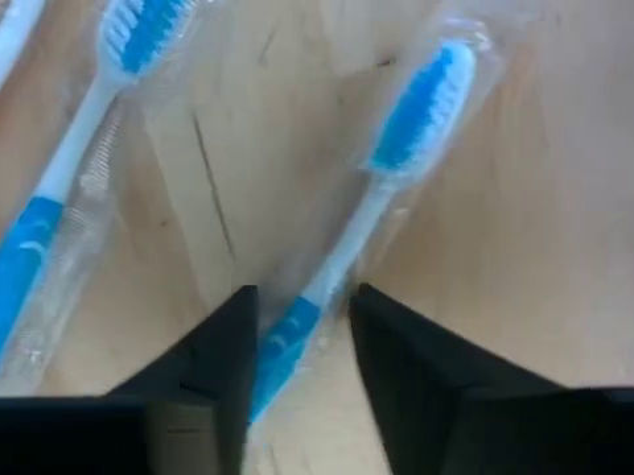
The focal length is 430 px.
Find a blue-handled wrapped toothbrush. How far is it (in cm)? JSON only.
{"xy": [382, 198], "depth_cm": 8.9}
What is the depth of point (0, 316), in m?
0.098
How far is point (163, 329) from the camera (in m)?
0.101
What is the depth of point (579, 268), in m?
0.096
